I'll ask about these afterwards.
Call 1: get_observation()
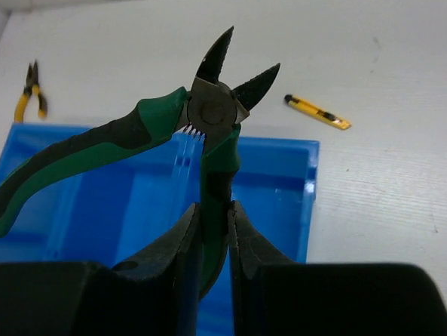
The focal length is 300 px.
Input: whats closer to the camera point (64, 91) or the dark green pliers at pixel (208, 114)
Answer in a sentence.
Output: That's the dark green pliers at pixel (208, 114).
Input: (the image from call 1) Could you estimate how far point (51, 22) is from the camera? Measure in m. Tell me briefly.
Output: About 0.692 m.
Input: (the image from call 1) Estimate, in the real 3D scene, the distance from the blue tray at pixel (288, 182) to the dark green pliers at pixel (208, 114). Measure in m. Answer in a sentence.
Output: The distance is about 0.323 m.
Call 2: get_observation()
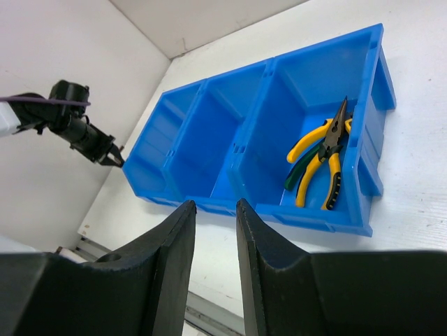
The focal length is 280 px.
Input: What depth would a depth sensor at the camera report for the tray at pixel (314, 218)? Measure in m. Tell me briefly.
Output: 0.312 m or so.
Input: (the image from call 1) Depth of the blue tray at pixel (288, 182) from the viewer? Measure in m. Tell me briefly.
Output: Close to 0.415 m.
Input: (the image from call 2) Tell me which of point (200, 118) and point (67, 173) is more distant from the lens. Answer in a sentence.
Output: I think point (67, 173).
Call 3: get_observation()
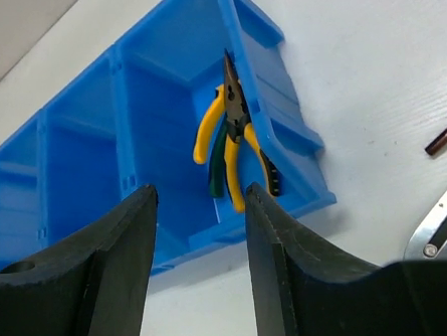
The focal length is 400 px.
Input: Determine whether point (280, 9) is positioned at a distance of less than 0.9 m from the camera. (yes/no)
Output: yes
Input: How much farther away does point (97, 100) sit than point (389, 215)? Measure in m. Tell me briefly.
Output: Roughly 0.173 m farther from the camera.
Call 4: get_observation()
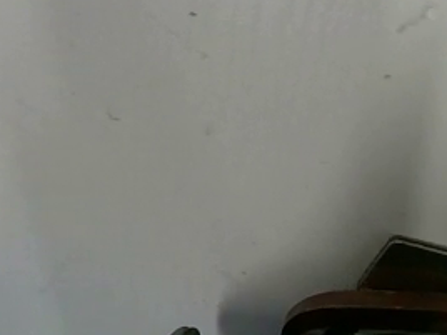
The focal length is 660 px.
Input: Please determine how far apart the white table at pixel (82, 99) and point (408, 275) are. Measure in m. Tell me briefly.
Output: 0.076 m
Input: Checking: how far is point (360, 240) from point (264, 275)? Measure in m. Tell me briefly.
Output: About 0.025 m.
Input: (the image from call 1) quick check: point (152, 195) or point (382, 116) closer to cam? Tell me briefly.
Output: Point (382, 116).
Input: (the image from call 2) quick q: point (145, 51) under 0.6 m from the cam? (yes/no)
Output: no
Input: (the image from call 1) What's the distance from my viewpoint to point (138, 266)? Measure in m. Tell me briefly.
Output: 0.071 m, roughly.
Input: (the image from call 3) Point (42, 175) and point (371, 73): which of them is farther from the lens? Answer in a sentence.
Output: Point (42, 175) is the more distant one.
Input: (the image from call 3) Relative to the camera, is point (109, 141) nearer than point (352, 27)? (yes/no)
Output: no
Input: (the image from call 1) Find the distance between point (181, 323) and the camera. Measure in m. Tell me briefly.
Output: Around 0.071 m.
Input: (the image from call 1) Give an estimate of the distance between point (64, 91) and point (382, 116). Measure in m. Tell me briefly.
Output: Around 0.591 m, point to point.
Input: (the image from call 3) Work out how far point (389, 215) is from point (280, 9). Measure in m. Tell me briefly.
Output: Just about 0.253 m.
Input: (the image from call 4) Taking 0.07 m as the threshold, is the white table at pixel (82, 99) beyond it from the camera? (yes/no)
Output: yes
